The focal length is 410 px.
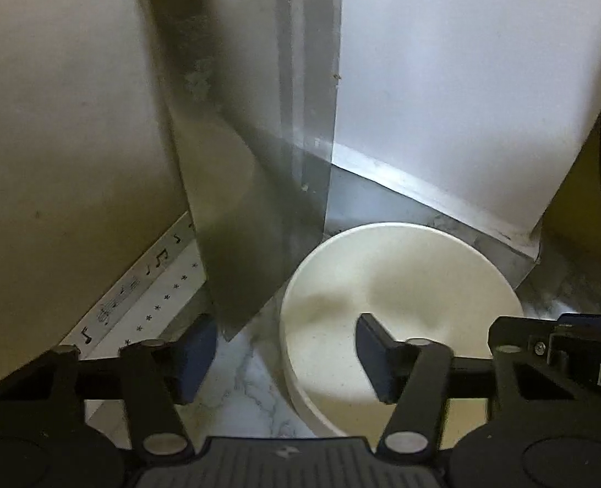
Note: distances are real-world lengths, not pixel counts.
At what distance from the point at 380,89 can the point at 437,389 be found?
6.00 inches

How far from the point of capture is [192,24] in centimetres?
9.6

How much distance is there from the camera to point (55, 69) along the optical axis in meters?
0.082

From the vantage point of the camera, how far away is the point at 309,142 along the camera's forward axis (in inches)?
7.33

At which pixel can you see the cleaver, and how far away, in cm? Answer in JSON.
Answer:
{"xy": [252, 121], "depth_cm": 14.1}

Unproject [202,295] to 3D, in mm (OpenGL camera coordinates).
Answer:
(-44, -23, -179)

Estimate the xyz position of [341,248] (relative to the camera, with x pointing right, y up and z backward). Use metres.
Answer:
(0.019, -0.002, -0.190)

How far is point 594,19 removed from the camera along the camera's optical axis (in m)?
0.110

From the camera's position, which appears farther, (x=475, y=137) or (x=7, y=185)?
(x=475, y=137)

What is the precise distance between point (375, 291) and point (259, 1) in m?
0.149

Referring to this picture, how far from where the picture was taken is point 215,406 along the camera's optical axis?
19.2 centimetres

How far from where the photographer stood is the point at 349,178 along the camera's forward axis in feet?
0.743

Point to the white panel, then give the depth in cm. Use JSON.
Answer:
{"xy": [455, 50], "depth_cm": 15.4}

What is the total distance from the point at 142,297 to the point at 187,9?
0.113 metres

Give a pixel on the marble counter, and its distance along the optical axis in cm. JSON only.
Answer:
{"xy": [245, 385], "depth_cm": 20.1}

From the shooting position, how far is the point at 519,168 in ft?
0.580

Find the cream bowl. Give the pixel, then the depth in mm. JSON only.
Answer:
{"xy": [394, 293], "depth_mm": 210}

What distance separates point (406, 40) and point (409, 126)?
0.148 ft

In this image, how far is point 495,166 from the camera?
7.24 inches

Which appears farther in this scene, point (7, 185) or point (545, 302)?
point (545, 302)

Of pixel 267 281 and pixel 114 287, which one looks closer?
pixel 114 287
